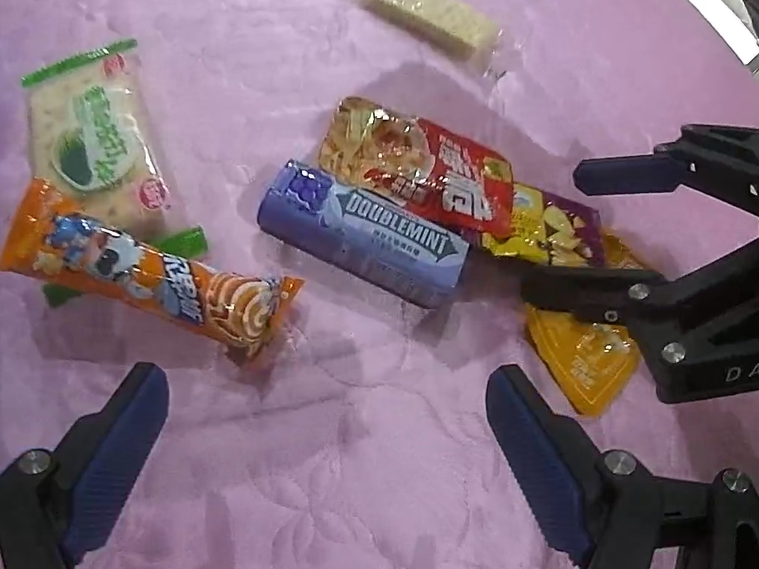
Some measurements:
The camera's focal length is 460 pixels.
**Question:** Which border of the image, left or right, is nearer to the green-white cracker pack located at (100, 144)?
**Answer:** left

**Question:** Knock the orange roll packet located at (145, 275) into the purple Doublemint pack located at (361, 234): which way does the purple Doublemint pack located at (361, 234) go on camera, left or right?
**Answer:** right

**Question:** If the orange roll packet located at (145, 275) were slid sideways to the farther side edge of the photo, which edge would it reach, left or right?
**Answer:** right

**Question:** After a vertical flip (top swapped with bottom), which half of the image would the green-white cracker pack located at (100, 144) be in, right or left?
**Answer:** left

